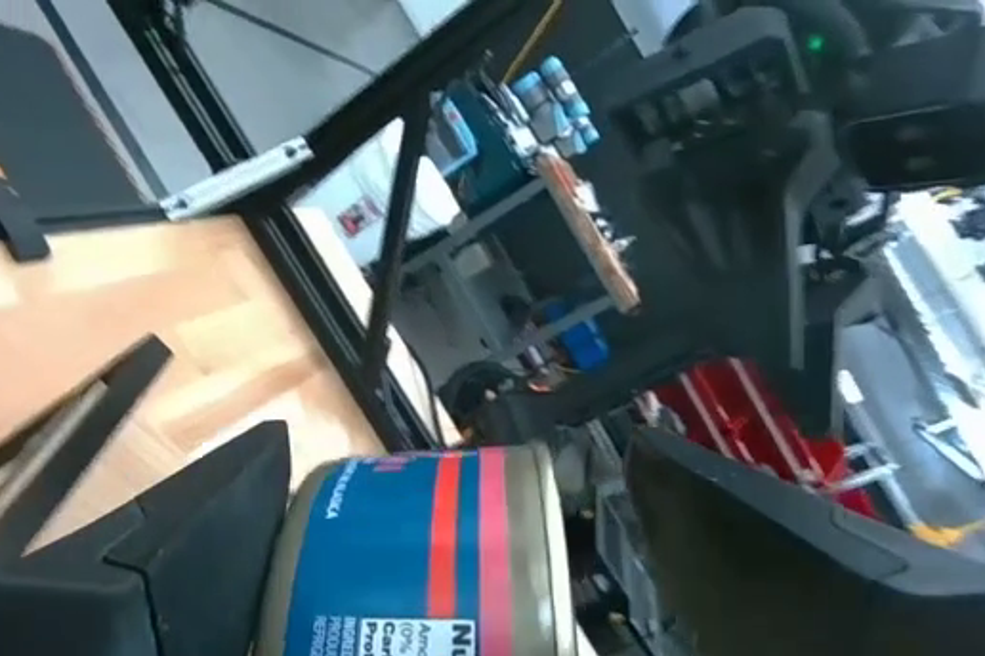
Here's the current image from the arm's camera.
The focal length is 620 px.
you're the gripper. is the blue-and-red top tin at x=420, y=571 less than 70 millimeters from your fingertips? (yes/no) Yes.
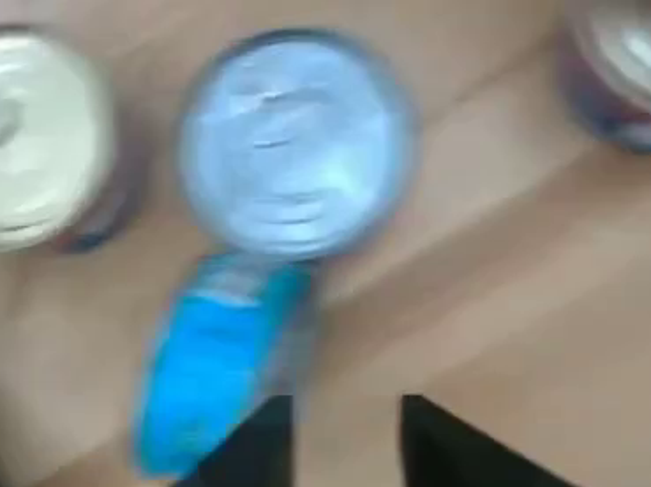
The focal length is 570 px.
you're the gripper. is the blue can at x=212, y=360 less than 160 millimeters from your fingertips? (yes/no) Yes.
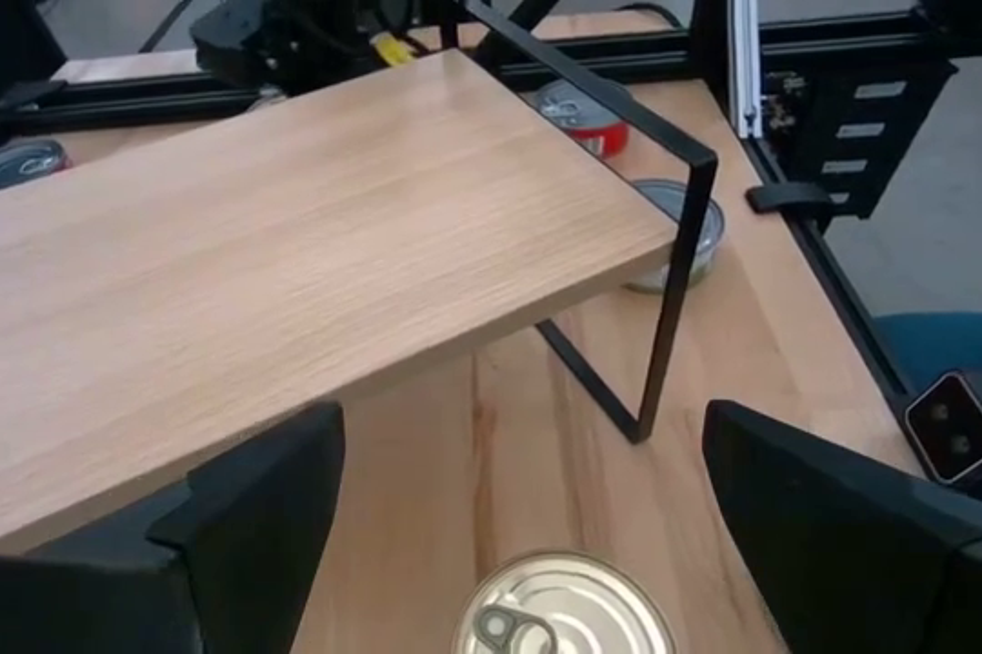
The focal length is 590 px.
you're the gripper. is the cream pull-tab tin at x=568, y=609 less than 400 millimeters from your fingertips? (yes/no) Yes.
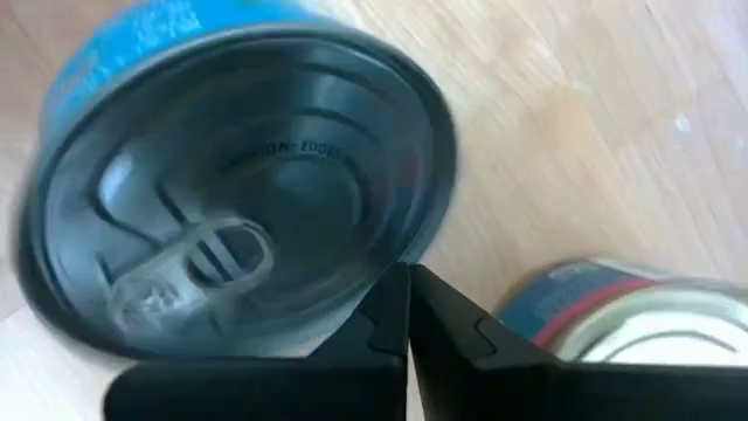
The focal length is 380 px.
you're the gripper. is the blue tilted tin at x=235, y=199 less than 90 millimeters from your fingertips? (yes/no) Yes.
